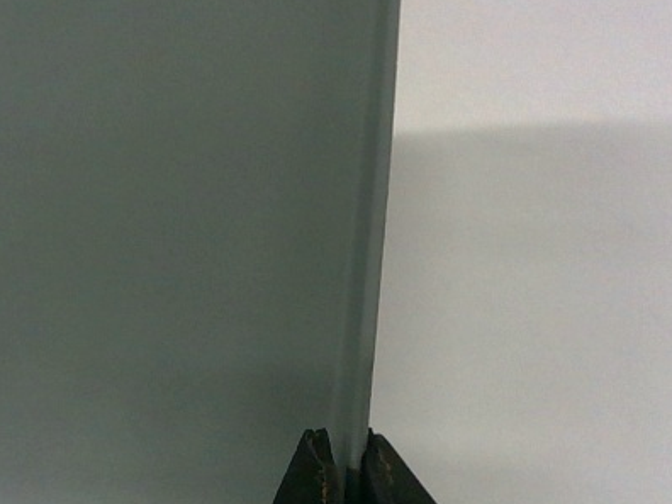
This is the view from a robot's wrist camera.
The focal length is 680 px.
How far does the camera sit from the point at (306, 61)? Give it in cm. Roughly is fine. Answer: It's 16 centimetres away.
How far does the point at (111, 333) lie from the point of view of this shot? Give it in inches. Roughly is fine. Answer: Maybe 5 inches.
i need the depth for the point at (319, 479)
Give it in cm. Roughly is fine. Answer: Maybe 8 centimetres.
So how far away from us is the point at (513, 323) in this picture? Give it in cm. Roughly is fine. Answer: Roughly 26 centimetres.
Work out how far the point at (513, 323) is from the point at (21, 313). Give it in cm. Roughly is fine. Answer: roughly 18 centimetres
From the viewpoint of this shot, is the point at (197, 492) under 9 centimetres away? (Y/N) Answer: N.
